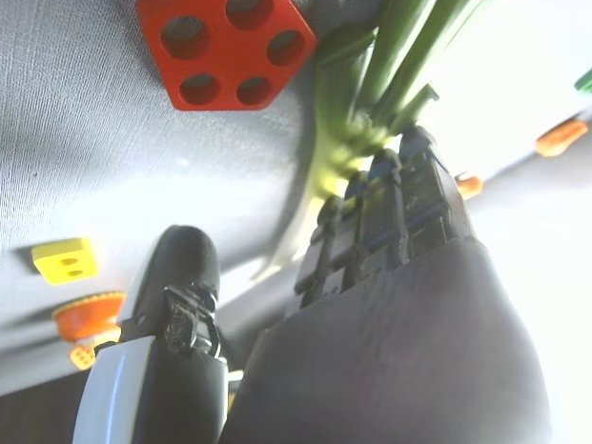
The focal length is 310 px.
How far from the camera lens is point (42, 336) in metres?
0.310

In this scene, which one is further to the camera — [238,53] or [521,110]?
[521,110]

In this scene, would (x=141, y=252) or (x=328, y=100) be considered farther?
(x=141, y=252)

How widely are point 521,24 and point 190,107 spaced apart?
0.156m

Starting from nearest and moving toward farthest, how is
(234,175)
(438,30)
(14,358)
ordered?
(438,30)
(234,175)
(14,358)

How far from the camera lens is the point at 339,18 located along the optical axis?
99 millimetres

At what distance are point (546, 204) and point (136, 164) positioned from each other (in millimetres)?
509

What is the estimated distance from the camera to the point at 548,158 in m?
0.400

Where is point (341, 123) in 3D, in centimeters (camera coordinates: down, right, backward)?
(-3.9, 1.8, -12.4)

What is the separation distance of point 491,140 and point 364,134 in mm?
223

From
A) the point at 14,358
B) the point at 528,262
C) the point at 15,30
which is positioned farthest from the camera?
the point at 528,262

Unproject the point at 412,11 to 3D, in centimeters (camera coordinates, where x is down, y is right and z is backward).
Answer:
(-6.3, 3.5, -9.2)

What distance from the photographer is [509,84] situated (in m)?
0.192

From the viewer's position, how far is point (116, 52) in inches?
3.44

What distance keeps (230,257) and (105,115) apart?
216 mm

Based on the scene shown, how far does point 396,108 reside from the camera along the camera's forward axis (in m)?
0.122

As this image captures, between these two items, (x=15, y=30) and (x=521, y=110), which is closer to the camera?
(x=15, y=30)

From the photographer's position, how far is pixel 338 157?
145mm

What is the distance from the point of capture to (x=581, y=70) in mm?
214

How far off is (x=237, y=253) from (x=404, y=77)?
236 mm

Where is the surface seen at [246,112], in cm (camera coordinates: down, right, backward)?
(-4.4, -2.0, -12.8)

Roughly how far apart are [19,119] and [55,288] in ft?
0.537

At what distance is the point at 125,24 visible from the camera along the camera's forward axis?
0.268ft
